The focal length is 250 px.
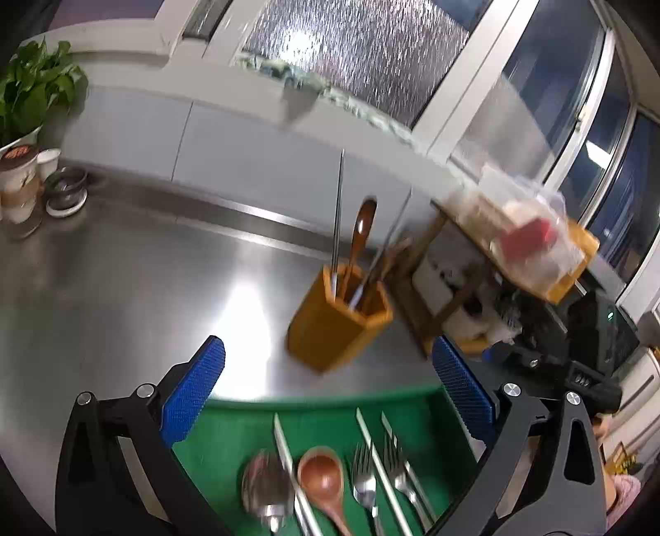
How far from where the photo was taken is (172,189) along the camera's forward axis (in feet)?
1.09

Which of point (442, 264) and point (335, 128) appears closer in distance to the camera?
point (335, 128)

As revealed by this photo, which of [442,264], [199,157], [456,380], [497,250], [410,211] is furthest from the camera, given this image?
[442,264]

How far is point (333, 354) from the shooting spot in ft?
0.84

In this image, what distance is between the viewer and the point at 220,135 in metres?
0.31

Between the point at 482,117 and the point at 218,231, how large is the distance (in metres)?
0.58

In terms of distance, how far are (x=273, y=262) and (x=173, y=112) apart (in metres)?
0.29

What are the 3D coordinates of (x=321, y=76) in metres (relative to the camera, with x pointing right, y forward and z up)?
(-0.013, 0.324, 0.302)

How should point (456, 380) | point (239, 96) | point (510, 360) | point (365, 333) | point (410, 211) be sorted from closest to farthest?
point (456, 380) → point (510, 360) → point (365, 333) → point (239, 96) → point (410, 211)

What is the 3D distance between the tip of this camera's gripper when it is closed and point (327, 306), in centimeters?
10.4

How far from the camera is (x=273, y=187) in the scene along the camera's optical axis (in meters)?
0.40

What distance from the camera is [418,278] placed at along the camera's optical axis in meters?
0.54

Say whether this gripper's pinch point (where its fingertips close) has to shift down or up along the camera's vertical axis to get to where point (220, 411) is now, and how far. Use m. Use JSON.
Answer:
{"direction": "down", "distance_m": 0.090}

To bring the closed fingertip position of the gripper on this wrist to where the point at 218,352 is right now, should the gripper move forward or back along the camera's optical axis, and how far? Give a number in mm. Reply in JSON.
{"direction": "back", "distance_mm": 30}

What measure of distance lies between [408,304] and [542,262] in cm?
28.0

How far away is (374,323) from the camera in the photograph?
23.5 centimetres

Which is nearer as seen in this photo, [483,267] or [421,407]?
[421,407]

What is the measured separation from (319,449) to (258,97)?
16.65 inches

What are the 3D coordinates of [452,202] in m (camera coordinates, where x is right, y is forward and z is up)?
(0.268, 0.499, 0.139)

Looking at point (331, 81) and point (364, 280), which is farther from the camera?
point (331, 81)

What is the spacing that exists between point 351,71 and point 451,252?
493mm

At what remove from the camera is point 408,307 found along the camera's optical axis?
47.0cm

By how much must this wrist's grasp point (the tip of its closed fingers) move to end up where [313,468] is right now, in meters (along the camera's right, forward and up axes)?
(-0.014, 0.035, -0.138)

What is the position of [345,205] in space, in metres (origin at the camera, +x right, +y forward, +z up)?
(0.027, 0.451, 0.108)

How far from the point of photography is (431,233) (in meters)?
0.44

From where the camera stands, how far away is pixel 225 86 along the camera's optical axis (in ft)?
0.88

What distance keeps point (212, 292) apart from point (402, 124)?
1.385 ft
